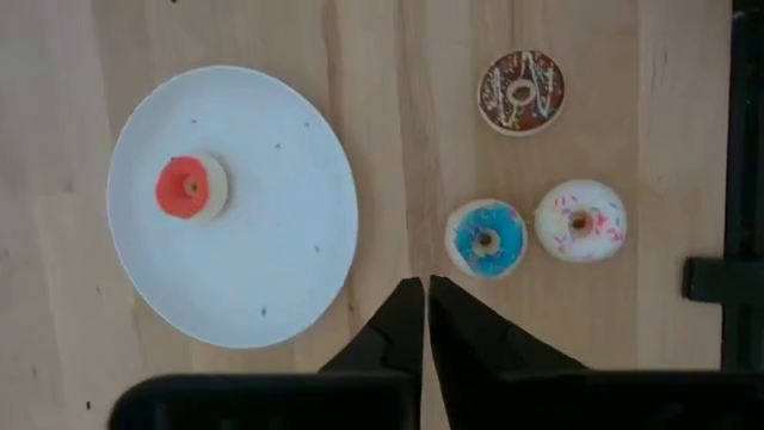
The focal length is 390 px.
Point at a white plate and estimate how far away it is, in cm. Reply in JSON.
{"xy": [275, 131], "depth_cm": 26.6}
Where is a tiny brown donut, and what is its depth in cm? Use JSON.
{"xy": [522, 93], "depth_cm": 22.1}
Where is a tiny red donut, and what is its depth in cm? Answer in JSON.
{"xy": [191, 188], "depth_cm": 27.0}
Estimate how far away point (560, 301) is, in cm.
25.0
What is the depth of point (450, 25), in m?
0.241
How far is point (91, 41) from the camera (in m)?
0.296
